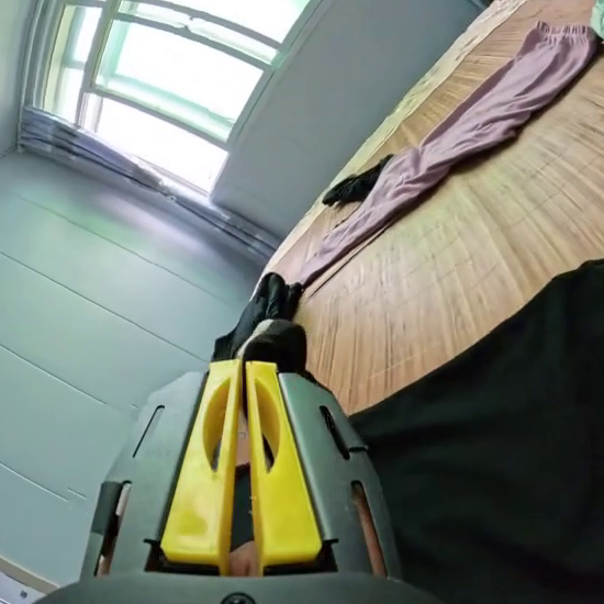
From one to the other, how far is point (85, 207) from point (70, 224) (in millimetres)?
265

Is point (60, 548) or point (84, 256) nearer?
point (60, 548)

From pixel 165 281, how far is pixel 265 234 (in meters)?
1.02

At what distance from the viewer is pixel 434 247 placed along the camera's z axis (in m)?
0.56

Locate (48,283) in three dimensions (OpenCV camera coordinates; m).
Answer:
(-1.872, -0.246, 1.809)

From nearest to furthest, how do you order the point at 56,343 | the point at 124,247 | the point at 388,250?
the point at 388,250
the point at 56,343
the point at 124,247

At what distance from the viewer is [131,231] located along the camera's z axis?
2.48 meters

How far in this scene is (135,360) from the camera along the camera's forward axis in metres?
1.89

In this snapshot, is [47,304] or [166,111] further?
[166,111]

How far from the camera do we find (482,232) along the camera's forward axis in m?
0.46

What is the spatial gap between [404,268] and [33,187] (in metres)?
3.29

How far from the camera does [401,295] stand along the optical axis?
22.15 inches

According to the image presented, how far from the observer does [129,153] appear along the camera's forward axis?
2.62 m

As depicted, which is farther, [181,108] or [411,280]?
[181,108]

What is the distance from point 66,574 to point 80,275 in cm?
213.6

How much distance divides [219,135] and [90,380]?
7.589ft

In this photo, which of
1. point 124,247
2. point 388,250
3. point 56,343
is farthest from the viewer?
point 124,247

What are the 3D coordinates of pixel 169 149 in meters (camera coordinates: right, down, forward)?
(-1.214, -1.567, 2.712)

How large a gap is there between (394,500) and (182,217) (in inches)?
120.28

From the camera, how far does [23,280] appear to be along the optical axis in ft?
5.58

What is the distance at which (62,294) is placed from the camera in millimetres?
1829

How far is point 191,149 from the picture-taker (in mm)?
2689

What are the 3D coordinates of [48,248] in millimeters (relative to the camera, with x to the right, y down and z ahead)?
(-2001, -561, 1948)
